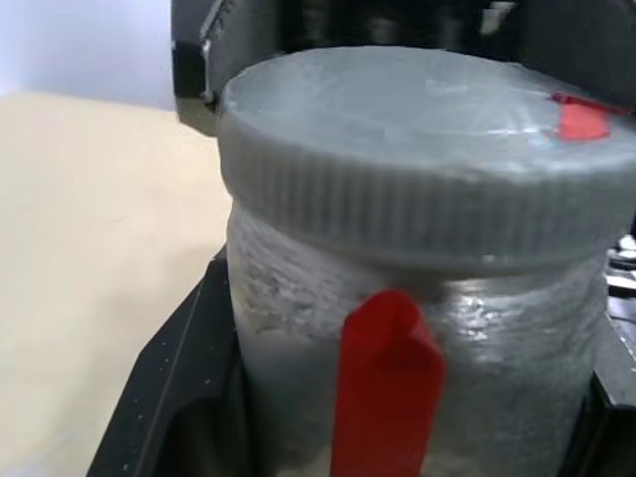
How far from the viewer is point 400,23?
0.362 feet

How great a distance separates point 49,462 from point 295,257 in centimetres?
28.1

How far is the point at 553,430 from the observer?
60mm

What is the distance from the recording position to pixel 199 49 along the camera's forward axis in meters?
0.063

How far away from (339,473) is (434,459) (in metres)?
0.011

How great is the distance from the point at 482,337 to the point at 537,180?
1.8 cm

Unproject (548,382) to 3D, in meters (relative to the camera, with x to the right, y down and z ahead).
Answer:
(0.026, 0.016, 0.057)

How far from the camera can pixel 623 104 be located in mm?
66

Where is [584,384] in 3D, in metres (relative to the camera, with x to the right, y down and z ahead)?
(0.032, 0.018, 0.060)

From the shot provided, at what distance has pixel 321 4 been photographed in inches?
4.28

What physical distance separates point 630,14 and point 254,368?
6.8 centimetres

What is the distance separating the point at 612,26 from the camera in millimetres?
68

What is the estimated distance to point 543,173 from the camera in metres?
0.054

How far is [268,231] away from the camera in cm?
5.9
